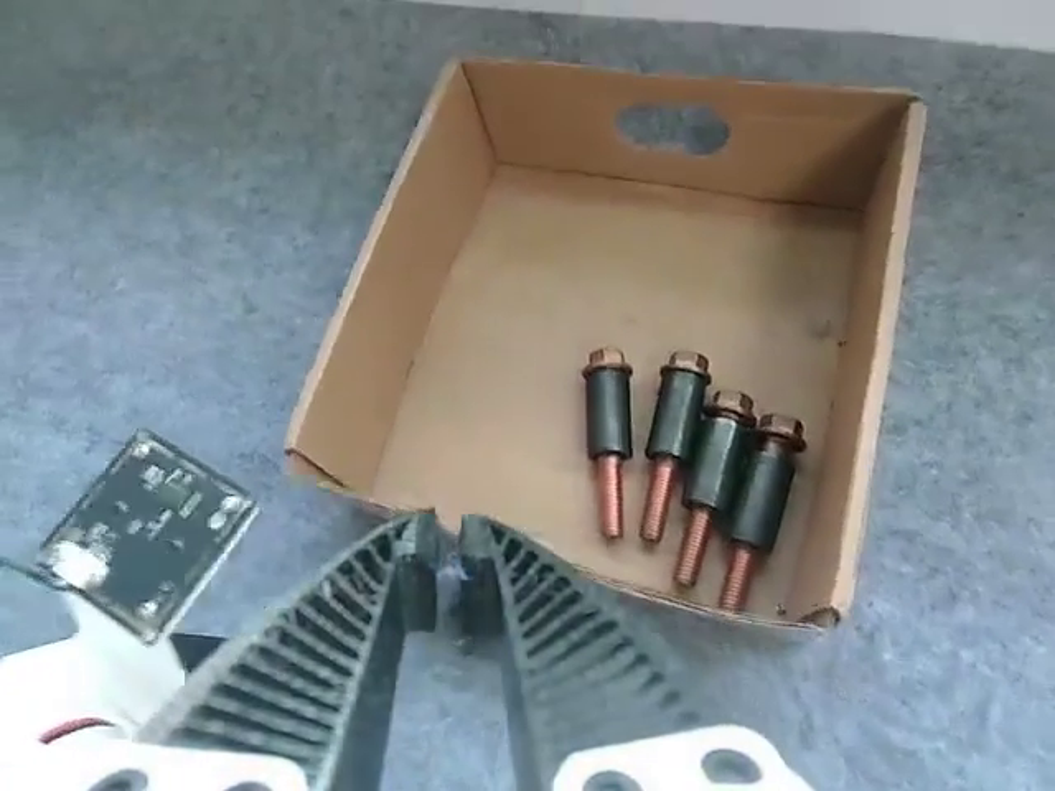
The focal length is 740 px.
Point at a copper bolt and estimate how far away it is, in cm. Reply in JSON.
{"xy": [698, 531], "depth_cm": 28.2}
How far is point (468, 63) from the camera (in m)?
0.332
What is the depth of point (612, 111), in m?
0.330
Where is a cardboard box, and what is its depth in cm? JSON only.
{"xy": [536, 238], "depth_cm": 36.6}
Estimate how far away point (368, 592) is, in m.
0.110
